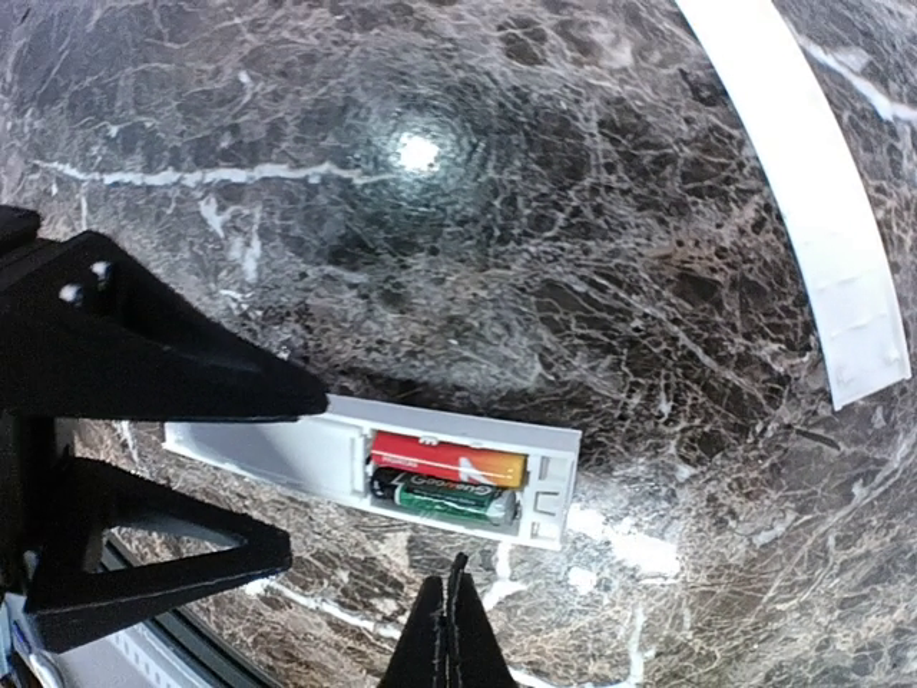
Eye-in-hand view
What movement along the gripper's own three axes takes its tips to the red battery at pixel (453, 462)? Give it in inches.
0.1 to the right, 0.2 up, 1.6 forward
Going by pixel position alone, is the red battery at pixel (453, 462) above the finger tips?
yes
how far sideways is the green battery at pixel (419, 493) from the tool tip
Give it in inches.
0.3 to the left
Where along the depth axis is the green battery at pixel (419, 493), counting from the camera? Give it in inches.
5.1
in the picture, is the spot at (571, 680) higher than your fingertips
no
